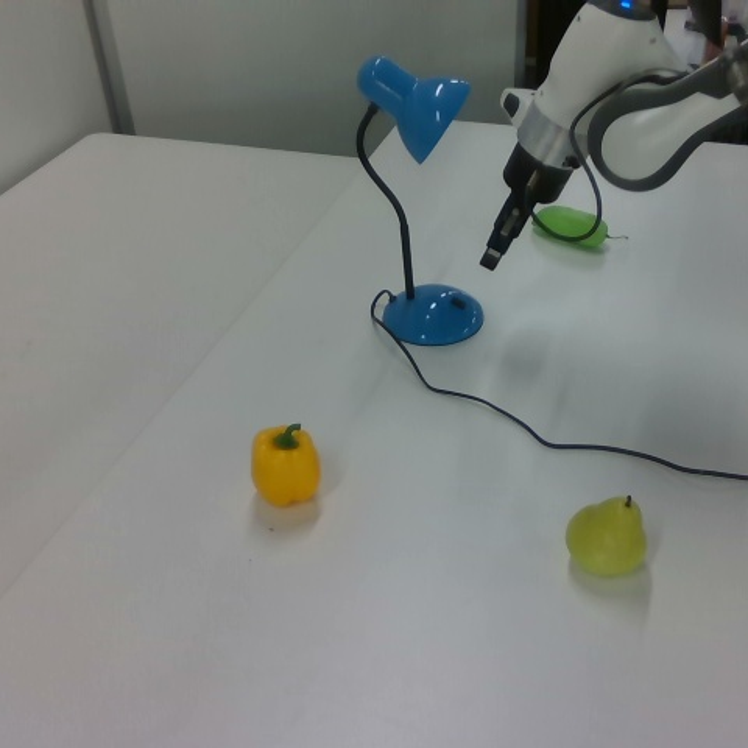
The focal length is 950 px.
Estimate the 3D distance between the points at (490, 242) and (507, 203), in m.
0.052
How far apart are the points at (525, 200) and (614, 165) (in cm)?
17.9
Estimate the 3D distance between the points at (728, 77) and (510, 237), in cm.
32.1
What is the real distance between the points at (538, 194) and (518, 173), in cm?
3.4
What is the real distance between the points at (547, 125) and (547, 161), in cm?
4.2
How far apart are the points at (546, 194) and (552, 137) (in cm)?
7.7
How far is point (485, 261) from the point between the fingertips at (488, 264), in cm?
1.8
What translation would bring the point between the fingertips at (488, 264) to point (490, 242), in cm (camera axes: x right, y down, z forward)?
-0.4, -2.0, -6.3
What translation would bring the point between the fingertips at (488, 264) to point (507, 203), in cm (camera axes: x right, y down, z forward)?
1.5, -6.4, -8.1
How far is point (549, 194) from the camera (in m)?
1.116
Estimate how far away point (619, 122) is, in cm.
93.5
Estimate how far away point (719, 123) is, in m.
0.908
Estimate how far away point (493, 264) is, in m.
1.214
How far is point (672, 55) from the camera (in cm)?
99.9
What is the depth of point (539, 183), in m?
1.103
